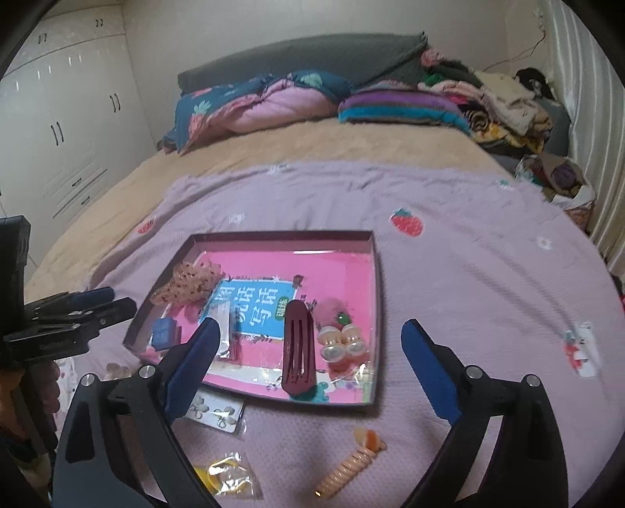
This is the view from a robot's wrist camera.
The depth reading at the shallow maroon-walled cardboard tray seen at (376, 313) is 23 cm.
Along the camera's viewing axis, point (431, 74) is 117 cm out.
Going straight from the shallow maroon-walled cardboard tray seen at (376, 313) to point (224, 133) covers 126 cm.
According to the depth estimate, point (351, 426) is 17 cm from the camera.
